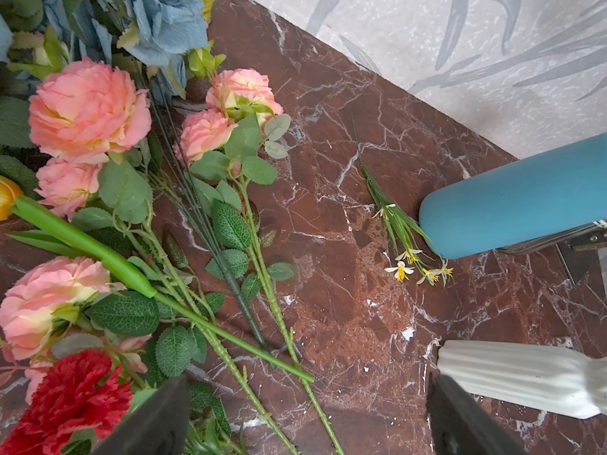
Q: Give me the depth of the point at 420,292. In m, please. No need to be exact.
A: approximately 0.41 m
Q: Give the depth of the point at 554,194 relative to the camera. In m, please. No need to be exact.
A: approximately 0.29 m
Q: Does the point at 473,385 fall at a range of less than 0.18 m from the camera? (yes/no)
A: no
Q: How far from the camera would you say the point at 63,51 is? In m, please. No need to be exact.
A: approximately 0.22 m
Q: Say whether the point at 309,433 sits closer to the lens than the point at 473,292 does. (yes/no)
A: yes
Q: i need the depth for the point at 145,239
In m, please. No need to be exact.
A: approximately 0.27 m
